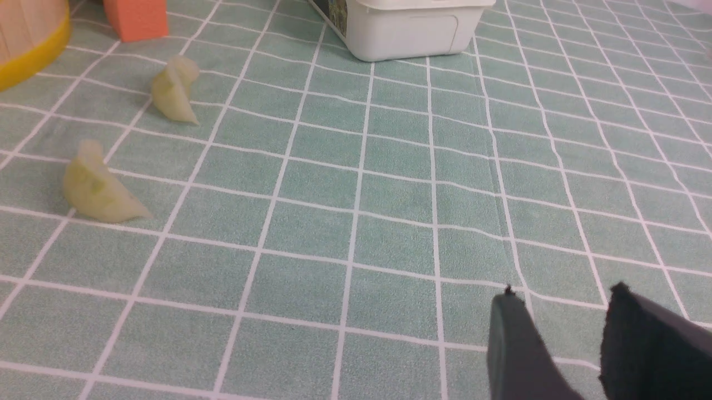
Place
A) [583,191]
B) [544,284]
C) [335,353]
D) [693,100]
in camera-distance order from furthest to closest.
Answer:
[693,100]
[583,191]
[544,284]
[335,353]

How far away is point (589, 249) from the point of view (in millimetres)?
310

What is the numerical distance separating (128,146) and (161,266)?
0.321 feet

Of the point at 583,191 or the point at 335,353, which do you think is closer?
the point at 335,353

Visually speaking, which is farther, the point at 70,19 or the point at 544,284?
the point at 70,19

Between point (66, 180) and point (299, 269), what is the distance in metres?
0.134

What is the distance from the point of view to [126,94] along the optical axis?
34.7 cm

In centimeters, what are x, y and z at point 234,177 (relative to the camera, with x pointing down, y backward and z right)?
(-1.7, -30.6, -7.4)

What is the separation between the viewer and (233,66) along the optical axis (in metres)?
0.394

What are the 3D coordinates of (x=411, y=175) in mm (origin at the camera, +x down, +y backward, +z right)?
(-21, -334, 36)

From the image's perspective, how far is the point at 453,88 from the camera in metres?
0.423

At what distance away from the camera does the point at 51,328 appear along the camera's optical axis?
22.2 centimetres

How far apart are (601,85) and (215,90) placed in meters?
0.343

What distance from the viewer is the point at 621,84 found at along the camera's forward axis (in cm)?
47.5

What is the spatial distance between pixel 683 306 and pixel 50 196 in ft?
1.172

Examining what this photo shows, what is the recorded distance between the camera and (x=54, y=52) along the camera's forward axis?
357 mm

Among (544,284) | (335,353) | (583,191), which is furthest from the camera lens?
(583,191)

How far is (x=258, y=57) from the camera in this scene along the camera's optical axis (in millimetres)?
409

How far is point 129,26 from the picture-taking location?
0.383 m

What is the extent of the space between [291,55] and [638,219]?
0.288m

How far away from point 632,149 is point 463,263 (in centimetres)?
20.7

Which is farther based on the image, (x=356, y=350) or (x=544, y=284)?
(x=544, y=284)

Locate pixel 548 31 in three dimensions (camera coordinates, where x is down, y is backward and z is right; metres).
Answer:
(-0.184, -0.534, 0.202)
